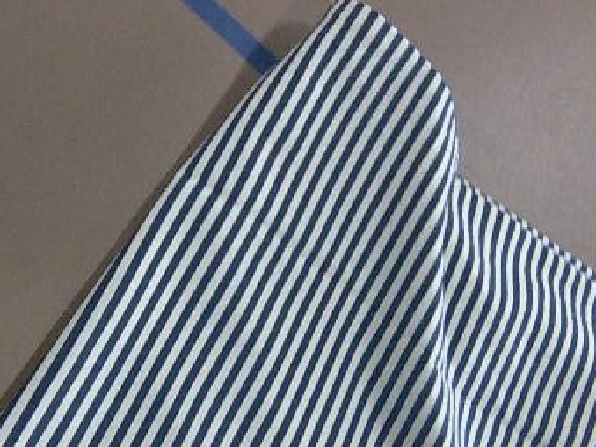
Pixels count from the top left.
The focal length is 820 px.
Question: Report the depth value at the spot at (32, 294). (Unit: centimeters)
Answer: 26.7 centimeters.

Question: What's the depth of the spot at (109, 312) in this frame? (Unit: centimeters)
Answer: Close to 27.3 centimeters.

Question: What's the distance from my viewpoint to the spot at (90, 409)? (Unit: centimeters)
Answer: It's about 26.5 centimeters away.

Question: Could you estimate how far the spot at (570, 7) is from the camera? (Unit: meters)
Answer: About 0.386 meters.

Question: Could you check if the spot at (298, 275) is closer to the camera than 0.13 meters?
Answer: no

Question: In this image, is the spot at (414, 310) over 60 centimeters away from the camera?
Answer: no

